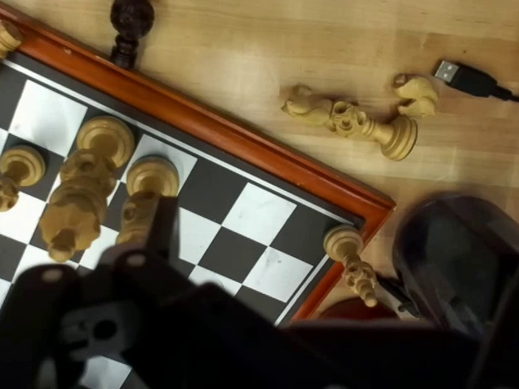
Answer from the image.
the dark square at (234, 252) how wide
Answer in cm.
Around 3.6 centimeters.

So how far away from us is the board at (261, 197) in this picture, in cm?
Around 32.2 centimeters.

